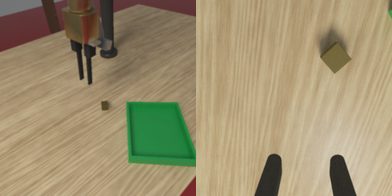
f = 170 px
- the block near <335, 57> camera range (millimetres): 179
- nearer to lens (the surface at <308, 36> / the surface at <220, 173>): surface at <308, 36>
- distance camera to the surface at <358, 34> (millimetres): 190
- the surface at <359, 137> depth estimate (millimetres): 230
- the surface at <211, 100> distance from viewpoint (millimetres): 240
